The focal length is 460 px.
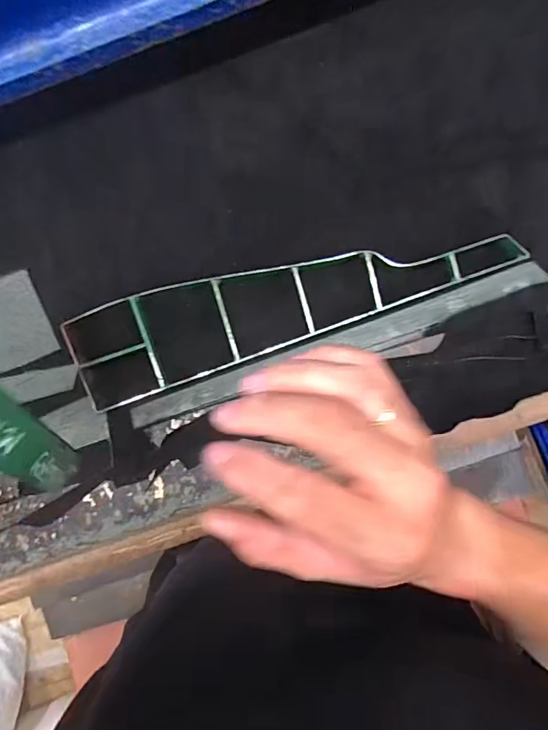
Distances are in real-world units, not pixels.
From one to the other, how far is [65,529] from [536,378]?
1.859 feet

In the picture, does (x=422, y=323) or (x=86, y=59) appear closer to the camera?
(x=86, y=59)

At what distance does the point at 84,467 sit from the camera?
52.9 cm

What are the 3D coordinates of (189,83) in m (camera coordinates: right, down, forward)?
(-0.091, -0.301, 0.489)

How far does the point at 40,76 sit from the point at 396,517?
45.7 cm

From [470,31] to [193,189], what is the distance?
346 mm

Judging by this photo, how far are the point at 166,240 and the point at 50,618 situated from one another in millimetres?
1518

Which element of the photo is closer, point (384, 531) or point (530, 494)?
point (384, 531)

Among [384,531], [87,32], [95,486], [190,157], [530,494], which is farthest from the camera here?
[530,494]

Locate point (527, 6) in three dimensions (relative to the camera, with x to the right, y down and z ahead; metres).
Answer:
(0.272, -0.385, 0.490)

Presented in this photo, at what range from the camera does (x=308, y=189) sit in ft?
1.639

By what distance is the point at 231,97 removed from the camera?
0.493 m

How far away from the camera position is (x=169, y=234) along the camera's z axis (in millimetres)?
500

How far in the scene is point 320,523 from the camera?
174 mm

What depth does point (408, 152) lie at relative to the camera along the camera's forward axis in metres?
0.501

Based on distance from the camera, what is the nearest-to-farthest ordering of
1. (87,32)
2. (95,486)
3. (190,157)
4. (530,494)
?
1. (87,32)
2. (190,157)
3. (95,486)
4. (530,494)

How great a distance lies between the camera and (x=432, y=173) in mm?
510

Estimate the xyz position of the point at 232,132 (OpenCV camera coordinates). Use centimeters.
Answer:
(-4.4, -24.8, 48.6)

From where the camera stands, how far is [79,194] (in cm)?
51.1

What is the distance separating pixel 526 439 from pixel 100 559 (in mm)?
1299

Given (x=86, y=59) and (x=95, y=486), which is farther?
(x=95, y=486)

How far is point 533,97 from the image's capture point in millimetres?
500

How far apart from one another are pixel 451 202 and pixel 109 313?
40.4cm
